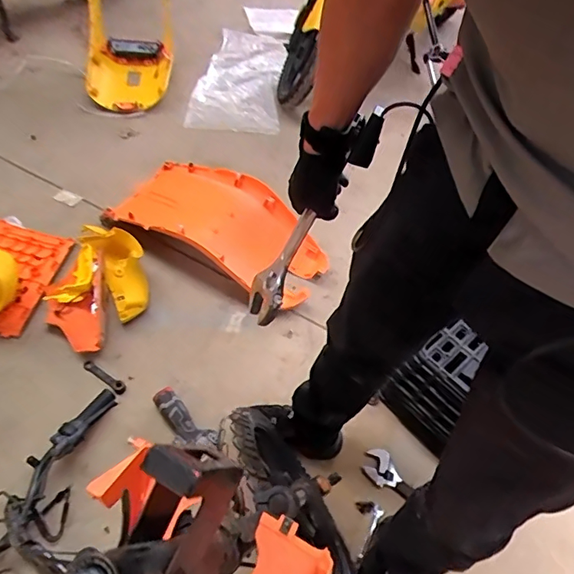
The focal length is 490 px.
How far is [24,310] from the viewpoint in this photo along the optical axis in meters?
1.253

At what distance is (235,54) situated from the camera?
215.5 centimetres

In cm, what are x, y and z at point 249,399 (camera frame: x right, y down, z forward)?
(-8.9, 26.9, 117.4)

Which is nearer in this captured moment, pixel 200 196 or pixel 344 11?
pixel 344 11

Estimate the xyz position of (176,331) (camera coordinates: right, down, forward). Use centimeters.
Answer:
(-27.7, 11.1, 123.3)

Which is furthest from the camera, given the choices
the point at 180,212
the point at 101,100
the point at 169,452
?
the point at 101,100

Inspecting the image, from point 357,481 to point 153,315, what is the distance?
2.078ft

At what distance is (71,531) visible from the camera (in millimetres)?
959

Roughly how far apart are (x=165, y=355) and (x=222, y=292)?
0.234 m

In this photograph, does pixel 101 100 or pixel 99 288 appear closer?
pixel 99 288

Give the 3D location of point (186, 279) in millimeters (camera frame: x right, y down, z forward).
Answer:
(-263, -19, 1289)

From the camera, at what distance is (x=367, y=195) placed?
55.11 inches

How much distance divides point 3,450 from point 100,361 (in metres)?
0.276

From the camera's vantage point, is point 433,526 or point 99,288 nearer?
point 433,526

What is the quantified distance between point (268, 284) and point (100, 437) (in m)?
0.592

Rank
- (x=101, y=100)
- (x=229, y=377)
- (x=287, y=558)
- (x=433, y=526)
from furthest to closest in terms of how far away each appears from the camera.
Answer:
(x=101, y=100), (x=229, y=377), (x=433, y=526), (x=287, y=558)

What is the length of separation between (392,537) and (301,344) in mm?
517

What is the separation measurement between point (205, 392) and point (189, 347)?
0.414ft

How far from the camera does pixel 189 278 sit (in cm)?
129.5

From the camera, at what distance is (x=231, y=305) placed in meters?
1.328

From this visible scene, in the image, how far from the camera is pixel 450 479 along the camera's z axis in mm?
640

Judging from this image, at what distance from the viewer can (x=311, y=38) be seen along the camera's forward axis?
1.830 metres

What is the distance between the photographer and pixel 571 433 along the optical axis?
45.7 centimetres
